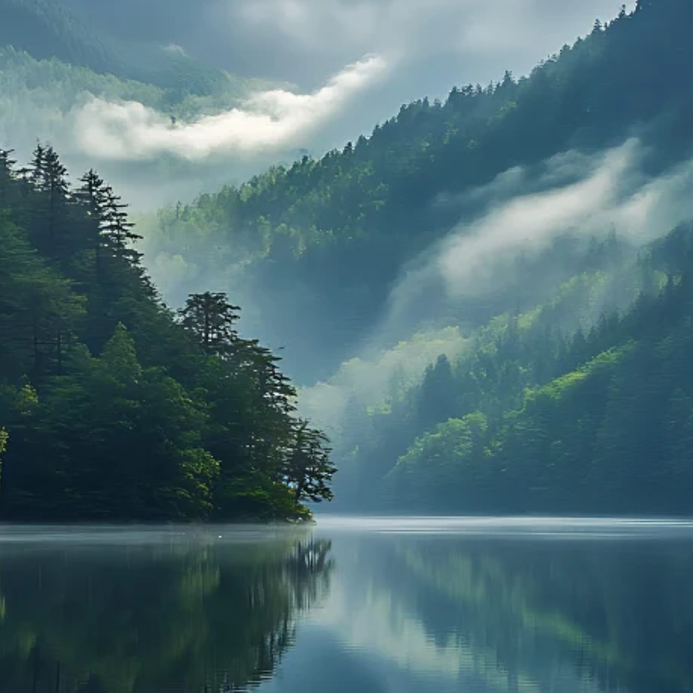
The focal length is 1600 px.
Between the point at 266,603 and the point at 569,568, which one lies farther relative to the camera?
the point at 569,568

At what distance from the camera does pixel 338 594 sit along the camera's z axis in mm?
41696

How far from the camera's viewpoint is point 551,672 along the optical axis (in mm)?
22637

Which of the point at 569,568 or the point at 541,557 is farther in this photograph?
the point at 541,557

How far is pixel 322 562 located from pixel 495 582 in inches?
654

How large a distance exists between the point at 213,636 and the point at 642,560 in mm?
38820

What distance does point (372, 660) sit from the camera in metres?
24.6

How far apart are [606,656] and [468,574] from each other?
27.2 metres

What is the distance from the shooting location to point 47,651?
2396 cm

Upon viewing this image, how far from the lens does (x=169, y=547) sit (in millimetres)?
78321

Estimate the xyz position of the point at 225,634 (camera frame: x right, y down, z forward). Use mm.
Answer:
(-2139, 5115, 28063)

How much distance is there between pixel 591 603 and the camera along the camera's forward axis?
37.4m

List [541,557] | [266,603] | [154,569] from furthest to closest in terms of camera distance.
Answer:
[541,557] > [154,569] > [266,603]

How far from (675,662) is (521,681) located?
391cm

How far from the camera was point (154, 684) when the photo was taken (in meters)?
20.4

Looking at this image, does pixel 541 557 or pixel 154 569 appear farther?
pixel 541 557

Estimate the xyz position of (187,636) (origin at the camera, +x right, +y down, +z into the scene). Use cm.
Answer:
(-274, 501, 2731)

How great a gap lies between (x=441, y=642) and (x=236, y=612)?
24.2ft

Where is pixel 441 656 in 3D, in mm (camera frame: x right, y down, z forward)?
(1511, 4907, 25193)

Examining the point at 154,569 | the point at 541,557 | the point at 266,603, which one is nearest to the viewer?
the point at 266,603

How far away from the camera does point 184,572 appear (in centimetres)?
5050

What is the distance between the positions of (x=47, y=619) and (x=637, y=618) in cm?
1189

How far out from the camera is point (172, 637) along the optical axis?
26.9 m
